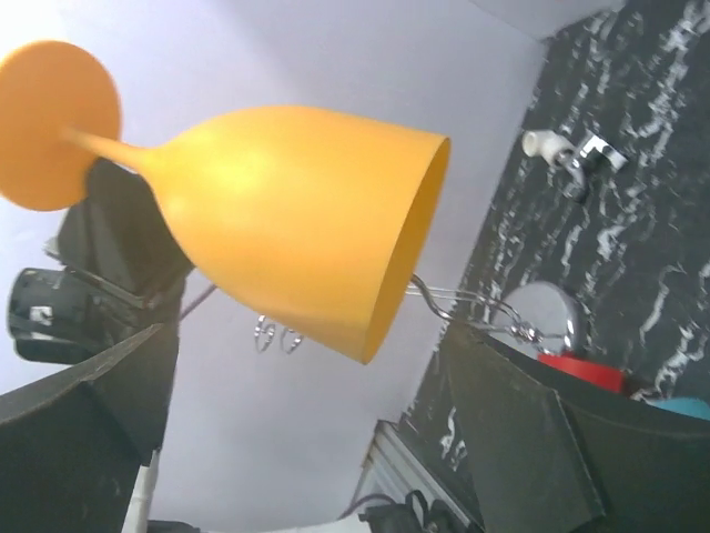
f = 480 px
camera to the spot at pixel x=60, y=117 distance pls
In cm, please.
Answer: 19.6cm.
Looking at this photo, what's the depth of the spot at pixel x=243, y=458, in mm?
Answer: 823mm.
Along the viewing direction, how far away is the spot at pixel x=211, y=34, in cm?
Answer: 70.5cm.
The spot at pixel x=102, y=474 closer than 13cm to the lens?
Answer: Yes.
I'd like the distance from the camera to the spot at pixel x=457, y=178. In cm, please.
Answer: 87.7cm.
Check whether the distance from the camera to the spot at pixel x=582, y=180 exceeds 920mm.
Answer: No.
